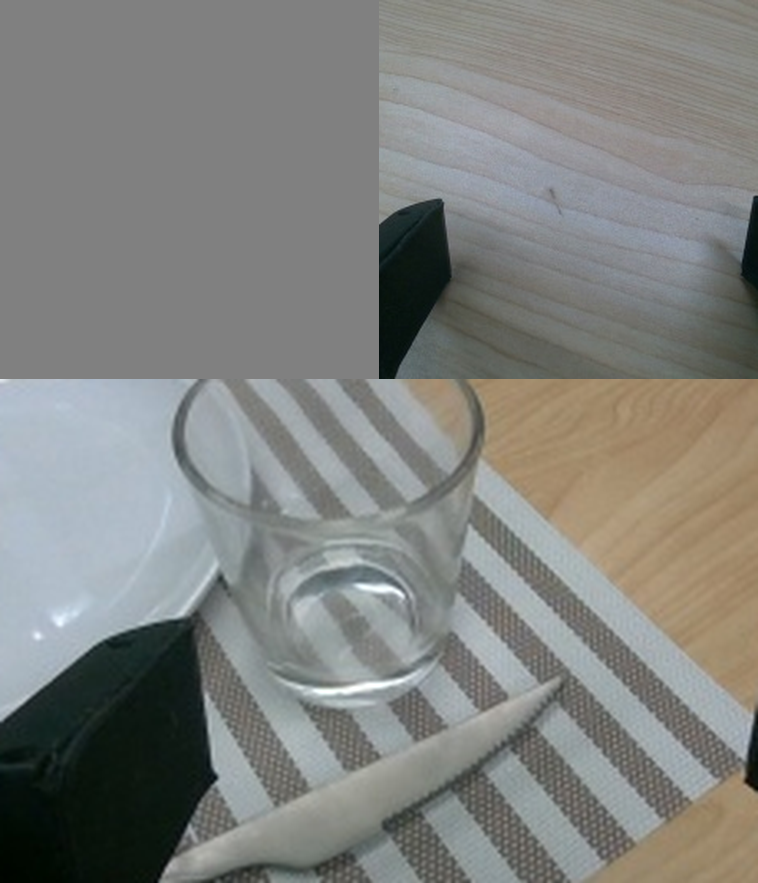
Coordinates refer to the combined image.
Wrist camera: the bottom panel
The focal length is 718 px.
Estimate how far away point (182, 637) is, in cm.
9.2
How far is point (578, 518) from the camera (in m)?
0.275
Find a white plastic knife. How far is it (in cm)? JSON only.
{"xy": [377, 798], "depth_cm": 20.4}
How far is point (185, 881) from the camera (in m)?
0.189
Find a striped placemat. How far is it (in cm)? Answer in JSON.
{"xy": [598, 677], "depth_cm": 23.5}
